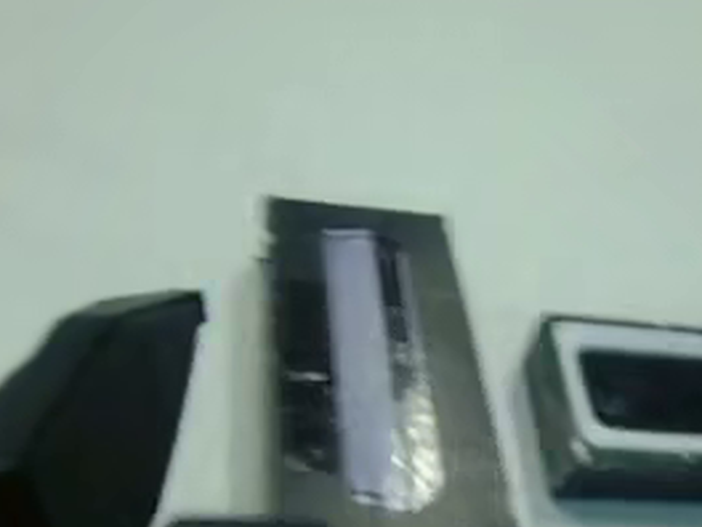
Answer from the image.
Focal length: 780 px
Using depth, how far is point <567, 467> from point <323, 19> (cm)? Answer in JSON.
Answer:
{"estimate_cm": 24.0}
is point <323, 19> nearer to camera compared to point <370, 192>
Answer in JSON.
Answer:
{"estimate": false}
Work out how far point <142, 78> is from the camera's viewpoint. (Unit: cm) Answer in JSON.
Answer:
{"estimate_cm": 31.6}
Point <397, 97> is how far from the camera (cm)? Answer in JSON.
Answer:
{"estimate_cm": 33.9}
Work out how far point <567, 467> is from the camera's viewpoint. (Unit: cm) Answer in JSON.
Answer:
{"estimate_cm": 20.1}
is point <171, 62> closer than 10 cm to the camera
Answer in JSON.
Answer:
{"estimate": false}
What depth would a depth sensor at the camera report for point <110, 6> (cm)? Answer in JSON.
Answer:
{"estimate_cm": 34.5}
